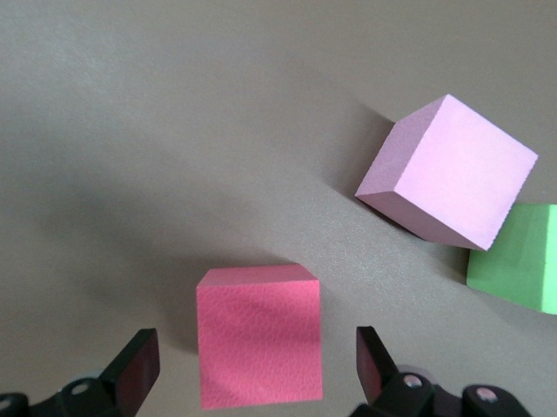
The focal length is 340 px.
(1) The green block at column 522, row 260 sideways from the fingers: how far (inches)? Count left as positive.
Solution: -5.9
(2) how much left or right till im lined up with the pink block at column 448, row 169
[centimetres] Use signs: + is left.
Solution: -9.8
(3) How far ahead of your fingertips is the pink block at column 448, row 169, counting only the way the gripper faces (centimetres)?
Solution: 1.8
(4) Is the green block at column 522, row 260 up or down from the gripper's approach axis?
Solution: up
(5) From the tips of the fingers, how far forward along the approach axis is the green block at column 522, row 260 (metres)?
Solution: 0.030
